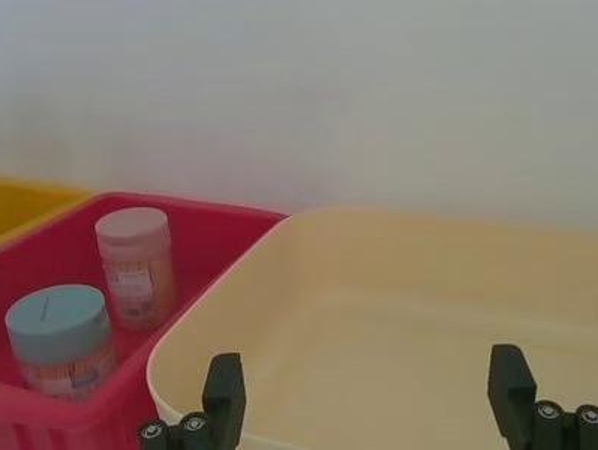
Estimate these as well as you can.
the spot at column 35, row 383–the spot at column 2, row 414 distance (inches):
2
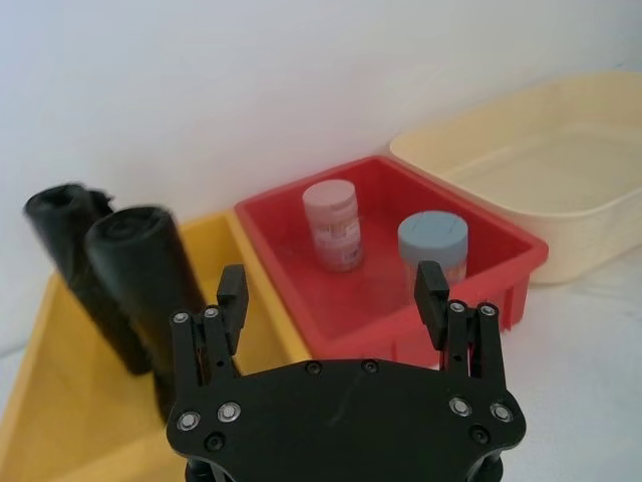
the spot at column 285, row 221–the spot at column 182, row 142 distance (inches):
5
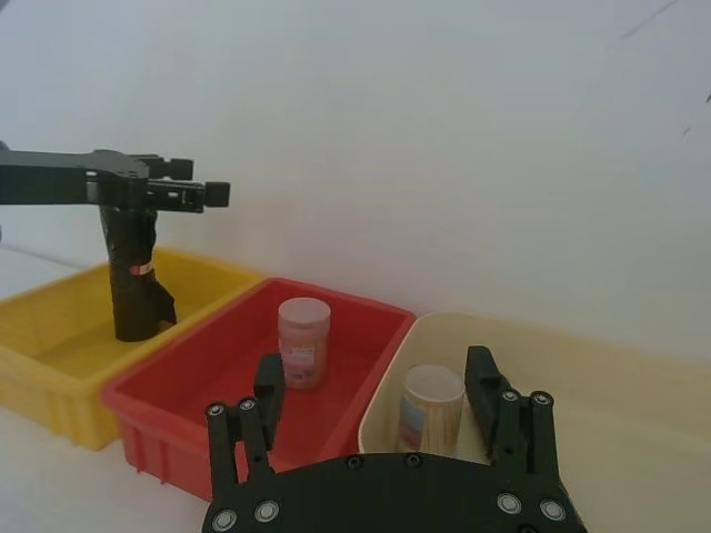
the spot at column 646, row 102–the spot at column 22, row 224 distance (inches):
33
